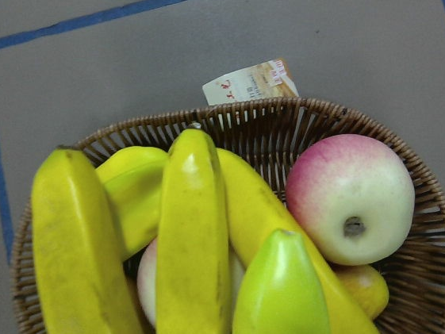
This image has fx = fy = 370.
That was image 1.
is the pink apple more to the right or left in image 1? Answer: right
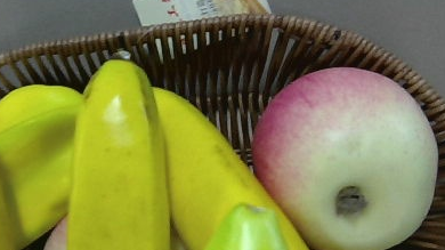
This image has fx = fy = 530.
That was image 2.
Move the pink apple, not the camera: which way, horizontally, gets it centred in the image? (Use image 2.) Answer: left
